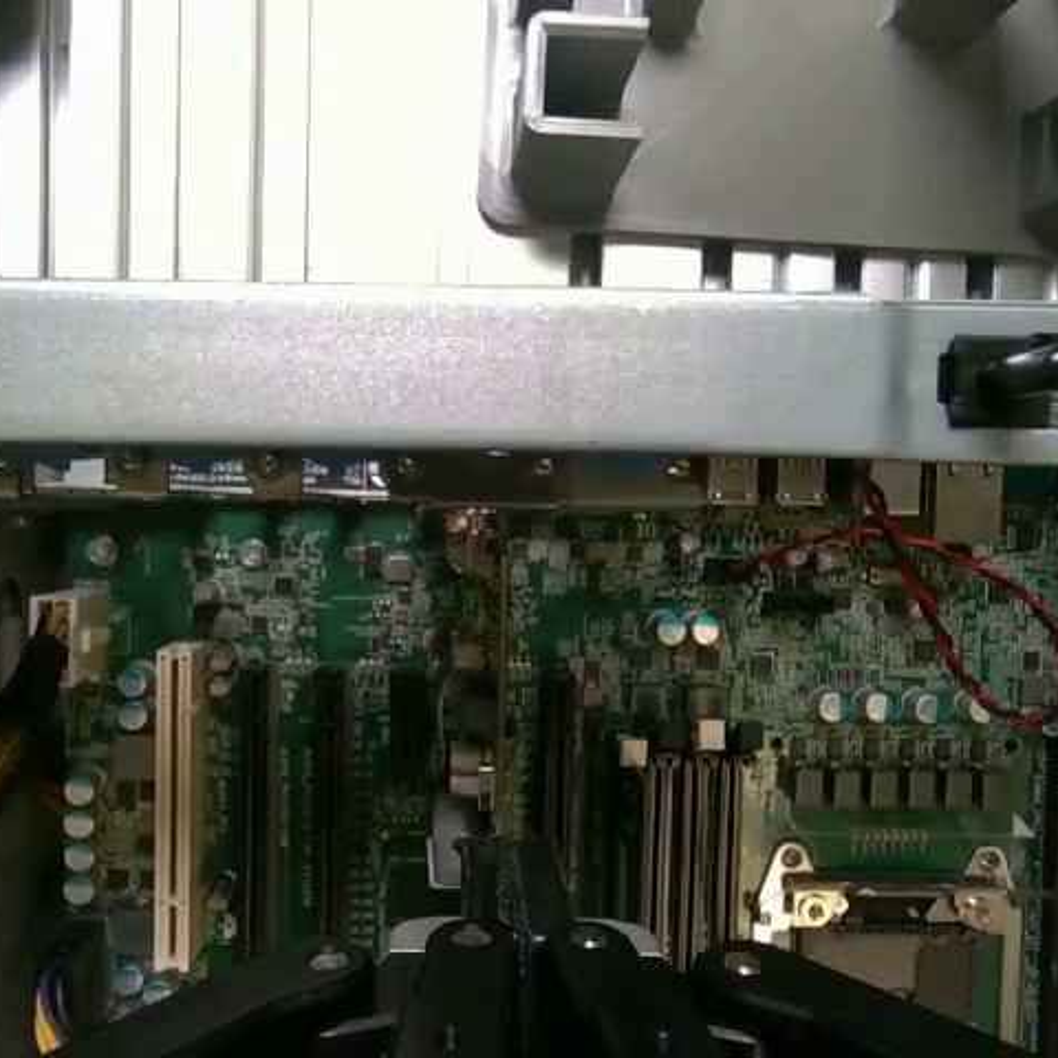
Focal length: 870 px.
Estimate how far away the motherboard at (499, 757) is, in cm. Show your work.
Actual span: about 27.5 cm
Edges: (67, 745), (1045, 773)
Span in the image = sqrt((1045 - 67)^2 + (773 - 745)^2) = 978 px
Distance from the camera = focal length * actual span / span in the image = 870 * 27.5 / 978 = 24.5 cm
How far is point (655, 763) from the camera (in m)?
0.230
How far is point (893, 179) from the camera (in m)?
0.252
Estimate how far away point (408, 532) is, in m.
0.240
